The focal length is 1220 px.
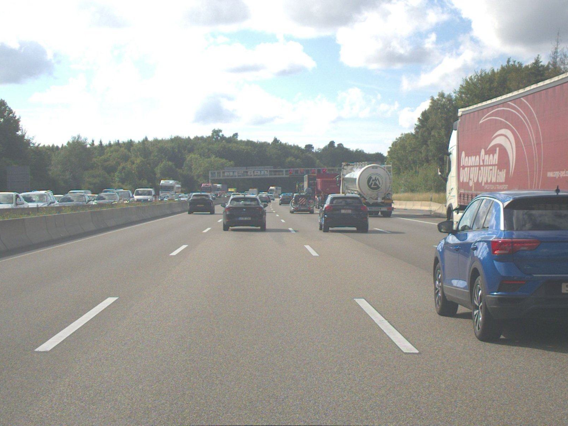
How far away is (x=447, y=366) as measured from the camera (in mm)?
10668

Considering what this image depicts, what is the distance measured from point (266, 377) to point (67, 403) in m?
1.92

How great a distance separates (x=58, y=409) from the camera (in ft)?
28.2

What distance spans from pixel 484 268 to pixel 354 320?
8.53ft

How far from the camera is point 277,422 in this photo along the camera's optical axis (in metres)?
8.06

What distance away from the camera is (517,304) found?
11155mm

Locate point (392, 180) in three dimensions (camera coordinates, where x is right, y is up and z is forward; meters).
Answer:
(6.96, 2.05, 78.27)

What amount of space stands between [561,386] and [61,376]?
4084 mm

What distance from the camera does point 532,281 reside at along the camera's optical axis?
10576 millimetres

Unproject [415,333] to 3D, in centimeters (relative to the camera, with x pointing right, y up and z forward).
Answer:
(143, -129, 1322)

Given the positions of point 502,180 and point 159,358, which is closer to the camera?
point 159,358

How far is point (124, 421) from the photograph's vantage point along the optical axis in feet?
26.7

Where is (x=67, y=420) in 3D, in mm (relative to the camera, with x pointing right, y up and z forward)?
(-1453, -1379, 8146)

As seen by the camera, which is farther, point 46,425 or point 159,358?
point 159,358

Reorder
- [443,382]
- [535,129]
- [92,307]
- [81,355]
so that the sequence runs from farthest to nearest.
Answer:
[535,129] > [92,307] > [81,355] > [443,382]

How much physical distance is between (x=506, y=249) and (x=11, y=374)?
4740mm

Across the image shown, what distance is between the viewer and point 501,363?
1096 cm

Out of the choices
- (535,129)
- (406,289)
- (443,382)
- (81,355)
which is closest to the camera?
(443,382)

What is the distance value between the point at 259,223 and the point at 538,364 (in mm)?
37021

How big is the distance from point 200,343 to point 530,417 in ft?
15.3

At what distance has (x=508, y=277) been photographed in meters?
11.4

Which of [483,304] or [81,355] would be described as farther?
[483,304]

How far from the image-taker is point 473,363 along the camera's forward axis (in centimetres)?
1097
